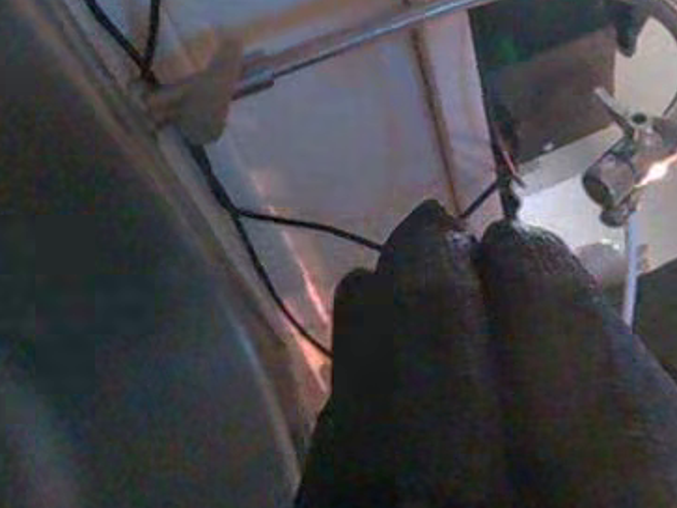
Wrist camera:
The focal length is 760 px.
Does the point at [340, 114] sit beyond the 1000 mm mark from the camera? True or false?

false

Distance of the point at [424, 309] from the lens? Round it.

Somewhere near 7 cm.

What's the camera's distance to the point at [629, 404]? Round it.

The depth is 6 cm.

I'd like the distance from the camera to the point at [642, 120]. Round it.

Close to 39 cm.

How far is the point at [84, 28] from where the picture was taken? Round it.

Around 45 cm.

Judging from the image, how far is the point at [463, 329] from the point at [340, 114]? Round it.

Roughly 56 cm in a straight line.

